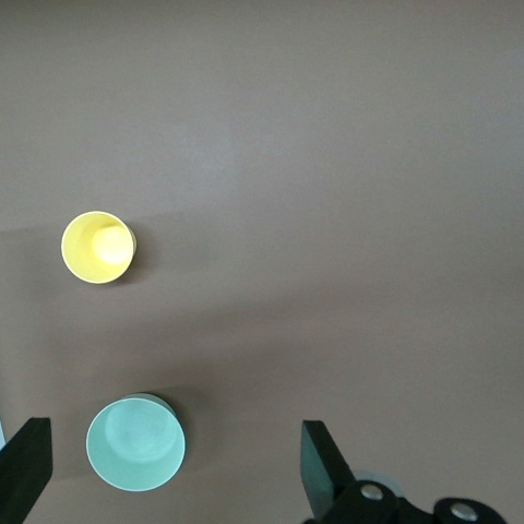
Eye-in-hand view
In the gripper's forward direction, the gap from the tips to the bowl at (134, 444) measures 0.371 meters.
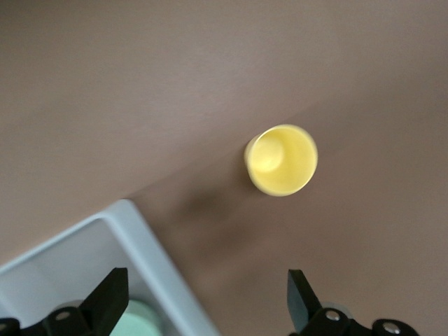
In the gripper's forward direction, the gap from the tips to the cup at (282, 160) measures 0.210 meters.
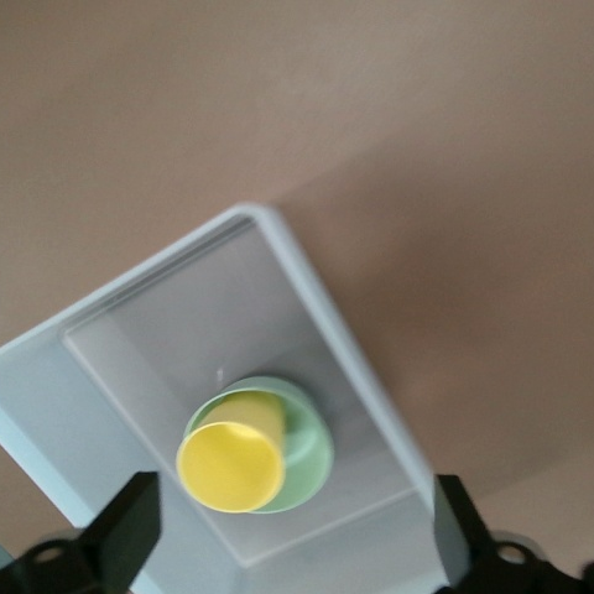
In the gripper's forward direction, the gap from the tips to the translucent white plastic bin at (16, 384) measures 0.179 meters.
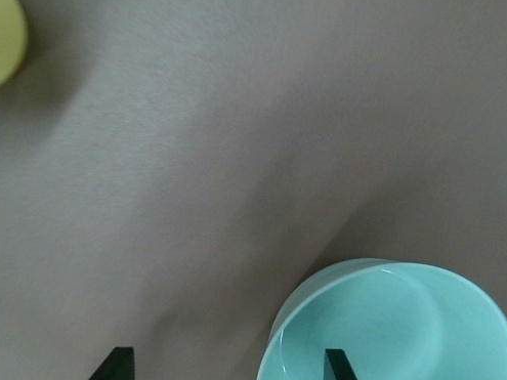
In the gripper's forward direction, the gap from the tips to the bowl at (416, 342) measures 0.042 meters.
